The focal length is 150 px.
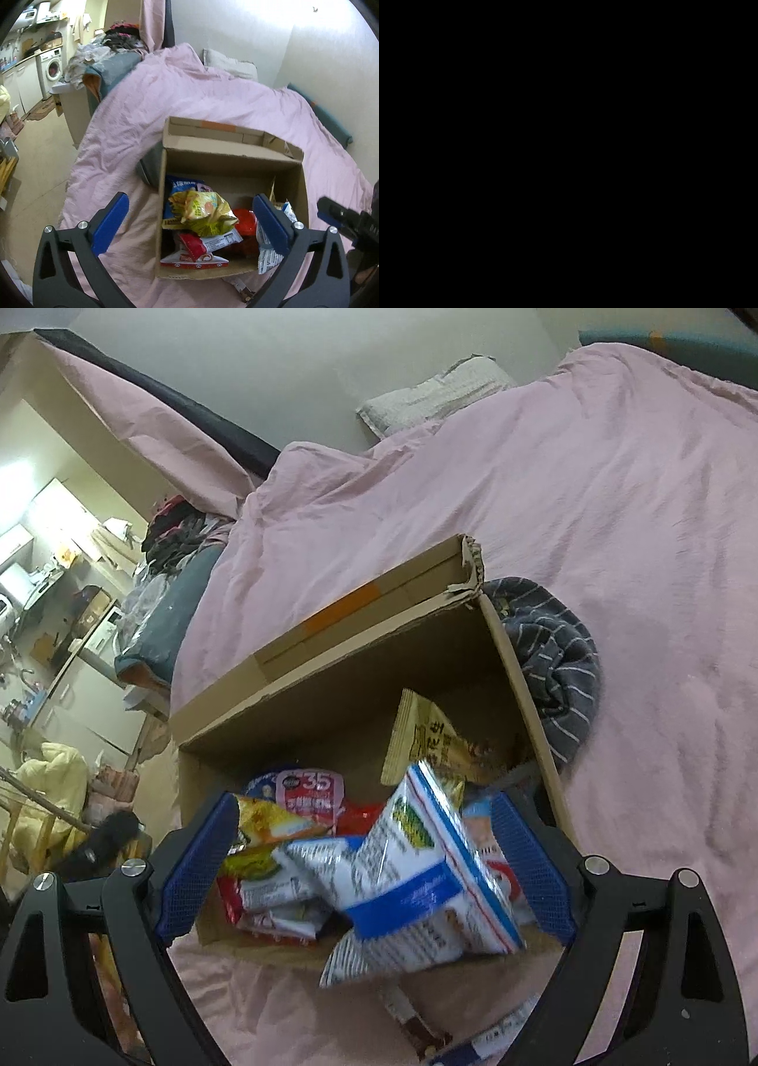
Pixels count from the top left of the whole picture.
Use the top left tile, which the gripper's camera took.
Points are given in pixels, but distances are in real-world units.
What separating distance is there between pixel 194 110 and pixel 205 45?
1.15 metres

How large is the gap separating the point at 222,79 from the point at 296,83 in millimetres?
993

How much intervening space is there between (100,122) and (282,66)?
1957mm

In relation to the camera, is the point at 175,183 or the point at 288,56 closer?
the point at 175,183

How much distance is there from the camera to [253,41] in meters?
1.16

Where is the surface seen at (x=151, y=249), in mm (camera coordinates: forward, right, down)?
(210, -69, 172)

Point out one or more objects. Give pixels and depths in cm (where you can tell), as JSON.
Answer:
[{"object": "open cardboard box", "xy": [161, 213], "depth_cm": 17.4}, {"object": "pillow", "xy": [230, 64], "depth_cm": 124.9}, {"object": "small wrapped bar", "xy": [242, 287]}, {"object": "white-and-blue bag", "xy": [268, 254], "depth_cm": 15.1}, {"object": "crinkled yellow bag", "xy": [201, 213], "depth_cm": 15.4}, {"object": "washing machine", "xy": [52, 66]}]

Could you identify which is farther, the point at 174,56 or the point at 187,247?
the point at 174,56

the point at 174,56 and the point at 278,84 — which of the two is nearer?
the point at 174,56

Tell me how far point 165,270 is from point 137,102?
0.44 meters

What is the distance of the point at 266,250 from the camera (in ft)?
0.51

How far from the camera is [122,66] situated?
418 millimetres

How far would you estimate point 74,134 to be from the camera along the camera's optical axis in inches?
27.68

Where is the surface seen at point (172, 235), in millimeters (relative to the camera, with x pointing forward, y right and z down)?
(220, -31, 144)

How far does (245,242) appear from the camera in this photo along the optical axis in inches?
7.89

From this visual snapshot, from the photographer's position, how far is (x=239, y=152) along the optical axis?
0.23m

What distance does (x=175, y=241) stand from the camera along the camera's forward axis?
0.643 feet

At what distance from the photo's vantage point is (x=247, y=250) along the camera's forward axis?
195mm
